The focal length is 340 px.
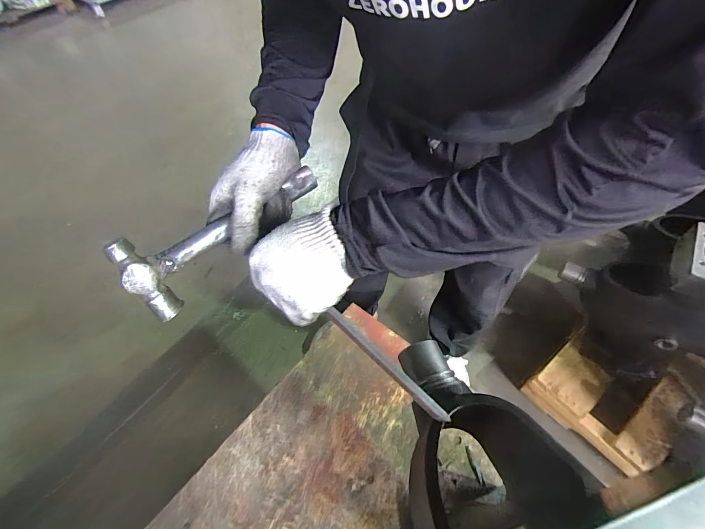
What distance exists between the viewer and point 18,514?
3.207 feet

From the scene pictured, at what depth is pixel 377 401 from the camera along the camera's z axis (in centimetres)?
56.6

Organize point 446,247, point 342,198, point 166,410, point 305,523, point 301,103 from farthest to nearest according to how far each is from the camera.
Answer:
point 166,410, point 342,198, point 305,523, point 301,103, point 446,247

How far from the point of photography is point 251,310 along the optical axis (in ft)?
4.148

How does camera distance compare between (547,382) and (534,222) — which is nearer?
(534,222)

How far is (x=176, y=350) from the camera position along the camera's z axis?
119.1 centimetres

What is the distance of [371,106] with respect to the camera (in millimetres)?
509

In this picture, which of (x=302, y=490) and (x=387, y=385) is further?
(x=387, y=385)

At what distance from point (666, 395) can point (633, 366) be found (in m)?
0.114

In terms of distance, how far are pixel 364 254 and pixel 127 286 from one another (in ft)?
0.740

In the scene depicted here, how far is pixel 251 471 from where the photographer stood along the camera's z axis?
20.19 inches

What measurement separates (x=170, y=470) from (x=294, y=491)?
29.60 inches

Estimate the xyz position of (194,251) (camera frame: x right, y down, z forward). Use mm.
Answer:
(-161, -13, 340)

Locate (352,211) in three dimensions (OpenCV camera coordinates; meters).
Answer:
(-0.001, -0.046, 0.288)

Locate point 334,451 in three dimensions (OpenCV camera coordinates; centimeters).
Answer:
(-2.9, 29.2, 52.5)

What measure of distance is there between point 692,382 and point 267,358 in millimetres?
1239

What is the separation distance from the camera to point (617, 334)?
2.886 ft

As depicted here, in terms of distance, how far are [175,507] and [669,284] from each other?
1.028m

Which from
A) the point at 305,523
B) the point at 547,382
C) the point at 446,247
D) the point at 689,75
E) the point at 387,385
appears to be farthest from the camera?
the point at 547,382

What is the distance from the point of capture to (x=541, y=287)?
4.099ft

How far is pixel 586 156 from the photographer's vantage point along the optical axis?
0.202m

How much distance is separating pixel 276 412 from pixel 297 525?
158 millimetres

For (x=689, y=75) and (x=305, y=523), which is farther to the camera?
(x=305, y=523)
